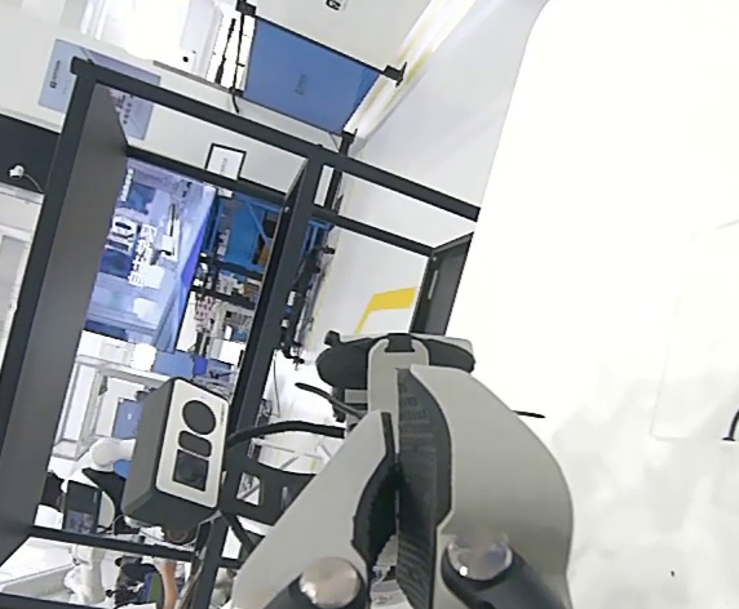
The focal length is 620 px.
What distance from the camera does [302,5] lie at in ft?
11.819

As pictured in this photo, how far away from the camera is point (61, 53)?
375.2 cm

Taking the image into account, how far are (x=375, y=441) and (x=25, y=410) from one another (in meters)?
1.021

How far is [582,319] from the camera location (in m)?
0.400

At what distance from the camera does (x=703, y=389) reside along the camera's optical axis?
27.9 cm

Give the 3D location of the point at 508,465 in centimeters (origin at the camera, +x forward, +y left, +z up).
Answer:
(9.4, -2.1, -2.7)

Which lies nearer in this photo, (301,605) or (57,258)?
(301,605)

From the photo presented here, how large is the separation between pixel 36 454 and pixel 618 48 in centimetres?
107.9

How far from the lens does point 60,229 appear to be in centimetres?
92.7

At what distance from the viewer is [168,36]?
5210 mm

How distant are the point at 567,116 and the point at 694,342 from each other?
27.5 cm

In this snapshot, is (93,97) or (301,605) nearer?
(301,605)

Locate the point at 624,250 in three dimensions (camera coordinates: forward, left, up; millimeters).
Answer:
(377, -156, 27)

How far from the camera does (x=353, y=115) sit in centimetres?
452.1

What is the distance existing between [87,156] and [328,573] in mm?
1000

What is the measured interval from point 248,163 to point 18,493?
8.376 ft

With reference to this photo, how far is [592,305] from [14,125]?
4.026 metres

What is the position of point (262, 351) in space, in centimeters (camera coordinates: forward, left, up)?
(102.7, 18.0, -9.9)

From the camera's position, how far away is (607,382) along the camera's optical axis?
1.155 feet

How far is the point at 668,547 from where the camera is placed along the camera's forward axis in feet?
0.876
